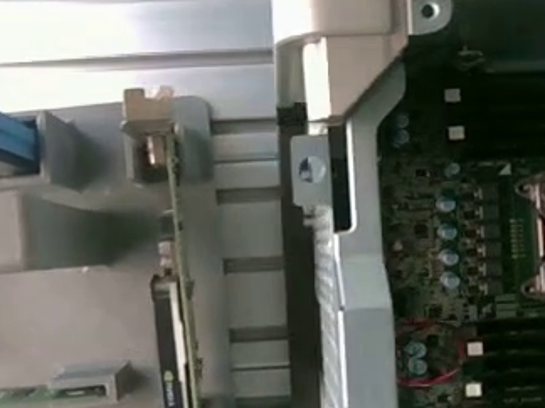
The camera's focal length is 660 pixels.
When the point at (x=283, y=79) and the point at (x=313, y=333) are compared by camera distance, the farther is the point at (x=313, y=333).
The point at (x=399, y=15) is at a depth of 21.6 centimeters.
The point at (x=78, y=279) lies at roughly 37.4 centimeters from the camera.
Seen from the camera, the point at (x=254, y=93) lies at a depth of 38.5 centimeters.
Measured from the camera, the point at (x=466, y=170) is 36.1 centimeters away.
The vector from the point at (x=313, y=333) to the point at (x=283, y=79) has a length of 15.1 centimeters.
